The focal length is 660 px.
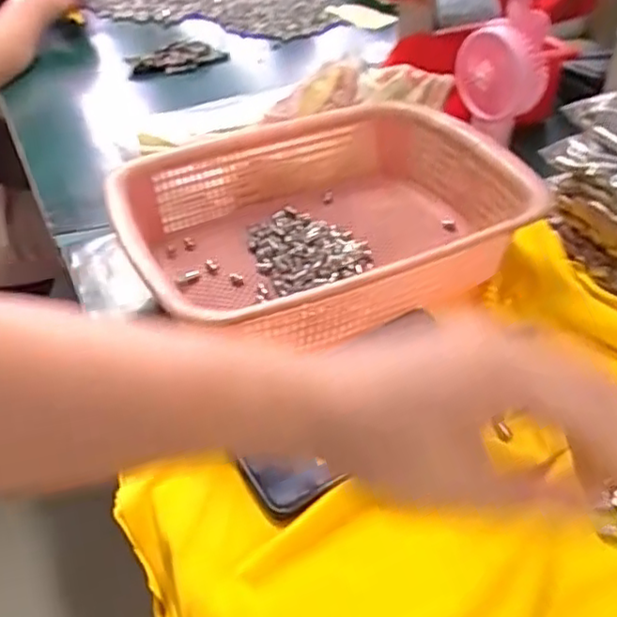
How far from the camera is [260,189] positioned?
582 millimetres

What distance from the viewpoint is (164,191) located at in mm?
532

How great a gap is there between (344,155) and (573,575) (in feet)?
1.28

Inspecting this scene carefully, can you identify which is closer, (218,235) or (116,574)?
(218,235)

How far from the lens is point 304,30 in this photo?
3.191 feet

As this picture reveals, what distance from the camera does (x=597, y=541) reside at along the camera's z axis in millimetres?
352

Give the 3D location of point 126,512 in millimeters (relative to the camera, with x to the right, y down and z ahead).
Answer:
(-105, 117, 378)

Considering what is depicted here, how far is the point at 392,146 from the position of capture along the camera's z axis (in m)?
0.61

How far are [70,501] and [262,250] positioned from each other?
0.38 metres

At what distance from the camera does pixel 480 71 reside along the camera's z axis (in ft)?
1.83

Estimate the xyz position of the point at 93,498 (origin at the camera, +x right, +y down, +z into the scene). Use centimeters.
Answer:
(-23.3, 20.6, 71.3)

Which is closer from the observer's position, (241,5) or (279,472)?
(279,472)

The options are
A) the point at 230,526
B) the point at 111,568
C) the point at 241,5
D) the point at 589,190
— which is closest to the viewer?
the point at 230,526

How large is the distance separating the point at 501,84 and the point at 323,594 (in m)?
0.42

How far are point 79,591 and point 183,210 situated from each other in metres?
0.47

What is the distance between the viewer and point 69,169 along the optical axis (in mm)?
723

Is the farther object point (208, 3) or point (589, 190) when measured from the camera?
point (208, 3)

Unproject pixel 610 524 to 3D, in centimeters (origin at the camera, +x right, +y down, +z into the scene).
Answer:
(16.5, 11.8, 35.9)

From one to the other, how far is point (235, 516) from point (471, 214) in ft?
1.05

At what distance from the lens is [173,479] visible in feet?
1.24

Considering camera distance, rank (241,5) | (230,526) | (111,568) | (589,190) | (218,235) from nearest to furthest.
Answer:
1. (230,526)
2. (589,190)
3. (218,235)
4. (111,568)
5. (241,5)

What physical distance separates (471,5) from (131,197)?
55.0 cm

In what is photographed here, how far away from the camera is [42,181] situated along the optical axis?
0.76 metres
